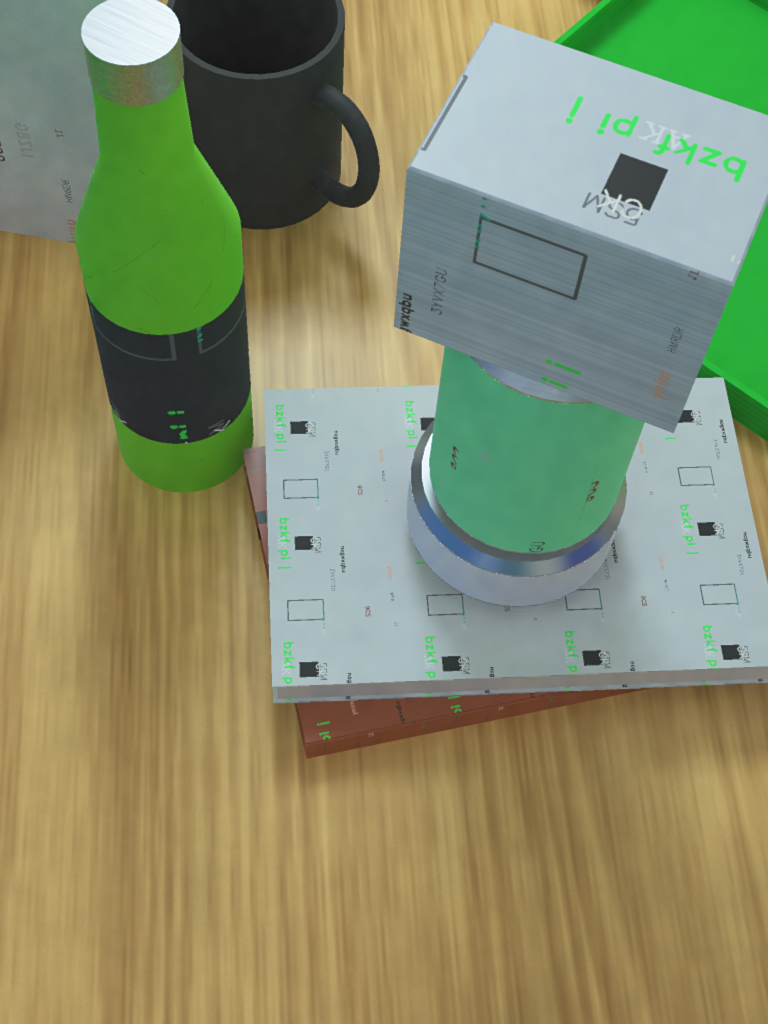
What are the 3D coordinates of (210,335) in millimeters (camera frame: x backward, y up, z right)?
(-542, 66, -65)

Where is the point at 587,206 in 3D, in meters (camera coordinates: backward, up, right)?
(-0.393, 0.083, 0.055)

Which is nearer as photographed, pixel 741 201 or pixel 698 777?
pixel 741 201

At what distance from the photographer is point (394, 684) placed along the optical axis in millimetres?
564

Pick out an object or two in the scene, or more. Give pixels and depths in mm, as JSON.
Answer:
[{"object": "box", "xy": [580, 223], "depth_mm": 390}, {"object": "mug", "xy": [274, 114], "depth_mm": 641}]

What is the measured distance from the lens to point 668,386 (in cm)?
42.7

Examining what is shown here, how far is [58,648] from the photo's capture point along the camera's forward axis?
593 mm

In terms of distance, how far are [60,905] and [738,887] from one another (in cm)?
25.7

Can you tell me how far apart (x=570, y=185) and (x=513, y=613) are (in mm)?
220

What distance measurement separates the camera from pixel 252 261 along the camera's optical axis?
69.6 centimetres

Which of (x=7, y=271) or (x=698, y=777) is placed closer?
(x=698, y=777)

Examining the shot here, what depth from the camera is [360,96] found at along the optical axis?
2.468 ft

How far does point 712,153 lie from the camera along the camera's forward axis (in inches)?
15.91

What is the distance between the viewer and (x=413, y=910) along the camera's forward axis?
0.547 metres

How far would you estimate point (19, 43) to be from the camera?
23.17 inches

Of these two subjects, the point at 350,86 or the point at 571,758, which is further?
the point at 350,86

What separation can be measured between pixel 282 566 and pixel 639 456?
0.159 meters

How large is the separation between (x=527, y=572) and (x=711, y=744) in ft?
0.368
